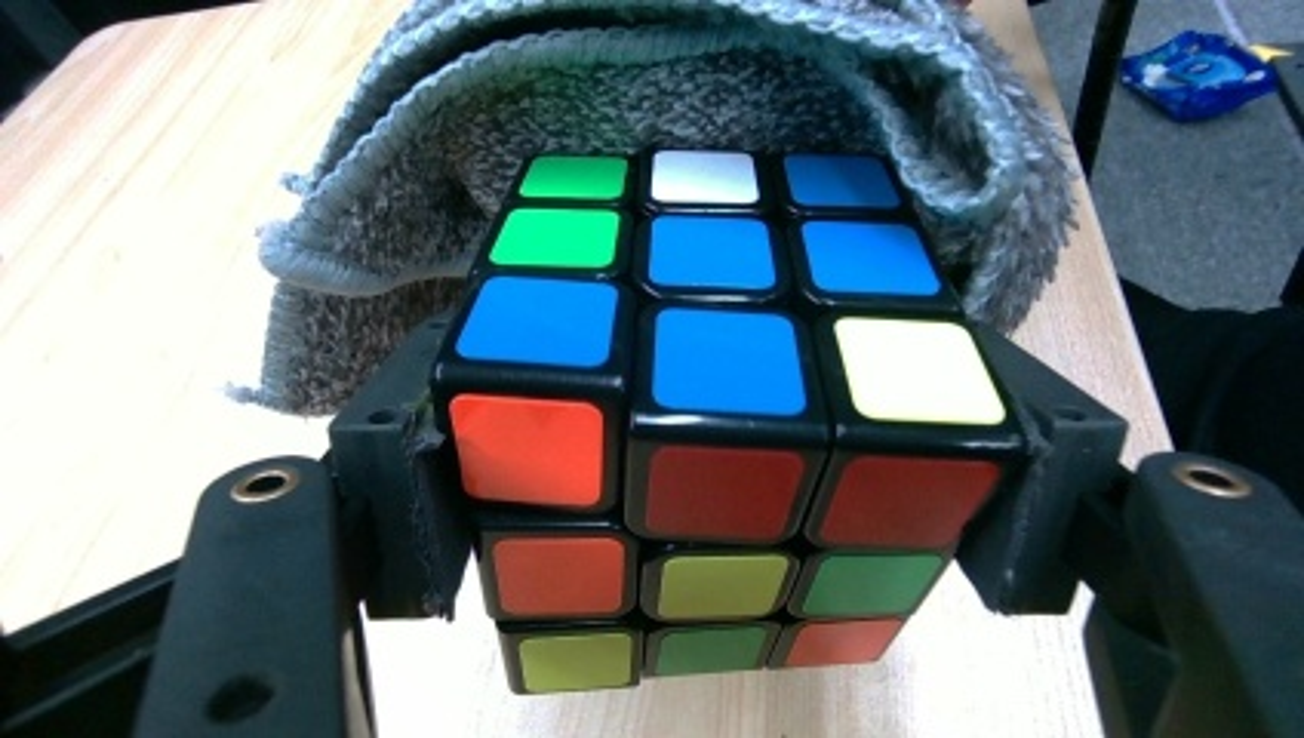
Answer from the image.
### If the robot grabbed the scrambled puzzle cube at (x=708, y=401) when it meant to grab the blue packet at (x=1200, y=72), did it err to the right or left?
left

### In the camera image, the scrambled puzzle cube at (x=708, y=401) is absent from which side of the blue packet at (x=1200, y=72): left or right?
right

